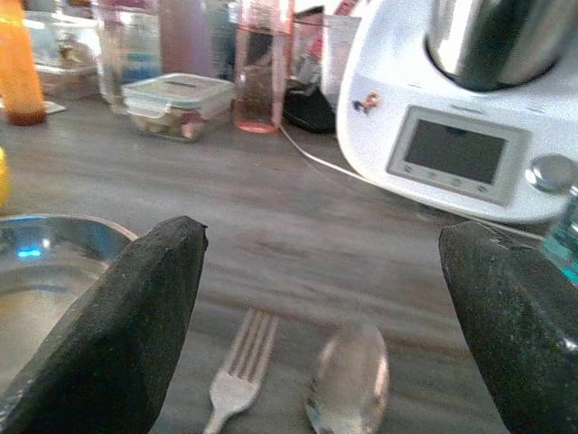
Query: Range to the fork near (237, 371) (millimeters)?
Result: 198 millimeters
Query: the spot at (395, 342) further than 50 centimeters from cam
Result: No
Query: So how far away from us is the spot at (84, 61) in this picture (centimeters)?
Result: 58.8 centimeters
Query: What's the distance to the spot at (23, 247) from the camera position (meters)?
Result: 0.244 meters
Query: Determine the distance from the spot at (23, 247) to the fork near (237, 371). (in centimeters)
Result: 16.9 centimeters
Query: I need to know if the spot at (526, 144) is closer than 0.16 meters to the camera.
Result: No
